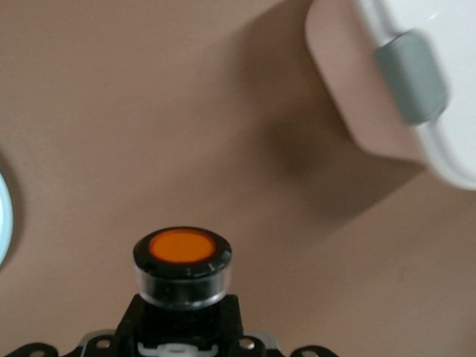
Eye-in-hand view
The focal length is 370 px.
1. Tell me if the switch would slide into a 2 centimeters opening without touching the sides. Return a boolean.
false
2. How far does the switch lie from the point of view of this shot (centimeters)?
From where the picture was taken, the switch is about 12.6 centimeters away.
